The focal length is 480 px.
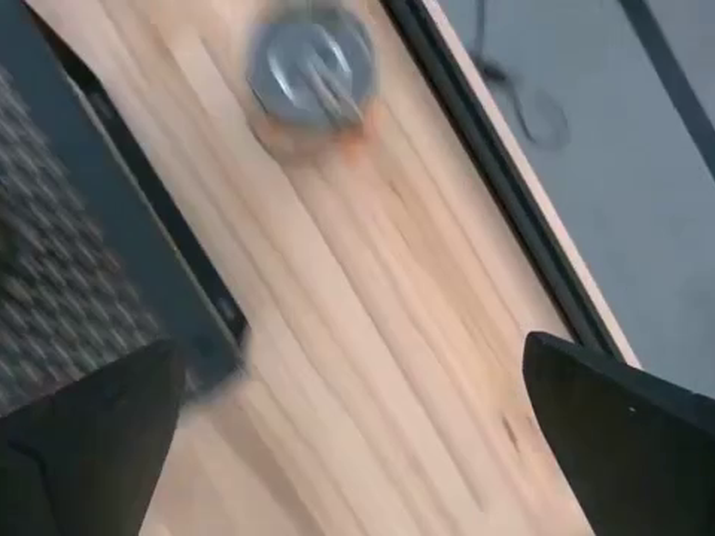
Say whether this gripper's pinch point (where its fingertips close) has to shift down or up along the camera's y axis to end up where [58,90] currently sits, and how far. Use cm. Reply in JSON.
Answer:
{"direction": "up", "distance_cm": 9.8}

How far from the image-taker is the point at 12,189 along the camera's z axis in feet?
0.659

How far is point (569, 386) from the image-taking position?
9.3 cm

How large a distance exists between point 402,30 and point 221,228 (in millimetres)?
205

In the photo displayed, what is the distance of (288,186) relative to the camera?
358mm

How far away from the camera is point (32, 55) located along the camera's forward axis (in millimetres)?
199

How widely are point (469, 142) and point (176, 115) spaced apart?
0.222m

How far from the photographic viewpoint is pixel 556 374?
97 millimetres

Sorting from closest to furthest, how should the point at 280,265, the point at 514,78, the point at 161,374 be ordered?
the point at 161,374, the point at 280,265, the point at 514,78

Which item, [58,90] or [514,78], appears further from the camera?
[514,78]

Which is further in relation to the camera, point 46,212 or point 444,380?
point 444,380

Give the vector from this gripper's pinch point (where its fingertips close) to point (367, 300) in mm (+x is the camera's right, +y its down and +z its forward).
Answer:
(6, 5, 261)

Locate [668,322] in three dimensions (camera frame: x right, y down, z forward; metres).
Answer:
(0.865, 0.153, 1.426)

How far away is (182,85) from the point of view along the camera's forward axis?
34.2 centimetres

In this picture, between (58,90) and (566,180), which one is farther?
(566,180)

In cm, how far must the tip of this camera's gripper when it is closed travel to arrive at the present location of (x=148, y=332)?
13.9

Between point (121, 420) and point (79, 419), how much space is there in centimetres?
1.1

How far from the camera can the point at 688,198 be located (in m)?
1.439

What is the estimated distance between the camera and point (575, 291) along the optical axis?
1.312 feet

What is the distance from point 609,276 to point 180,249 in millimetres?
1328

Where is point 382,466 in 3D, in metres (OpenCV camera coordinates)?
(0.018, 0.153, 0.373)

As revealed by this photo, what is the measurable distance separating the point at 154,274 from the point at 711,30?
1831mm

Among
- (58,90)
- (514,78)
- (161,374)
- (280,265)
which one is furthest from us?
(514,78)

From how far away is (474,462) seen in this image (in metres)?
0.390

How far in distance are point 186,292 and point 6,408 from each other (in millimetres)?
95

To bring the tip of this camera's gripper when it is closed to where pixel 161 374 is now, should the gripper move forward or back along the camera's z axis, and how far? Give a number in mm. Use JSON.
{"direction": "back", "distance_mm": 21}

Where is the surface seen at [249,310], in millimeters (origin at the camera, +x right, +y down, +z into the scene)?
(-80, 31, 351)
